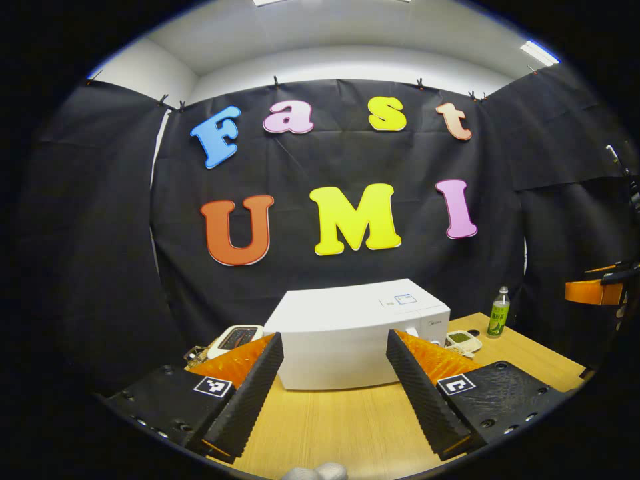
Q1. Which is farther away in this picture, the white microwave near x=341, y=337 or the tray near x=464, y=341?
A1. the tray

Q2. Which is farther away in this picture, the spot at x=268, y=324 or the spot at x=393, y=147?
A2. the spot at x=393, y=147

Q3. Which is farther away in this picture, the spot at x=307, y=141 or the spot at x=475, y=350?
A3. the spot at x=307, y=141

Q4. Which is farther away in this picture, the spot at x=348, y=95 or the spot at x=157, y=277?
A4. the spot at x=348, y=95

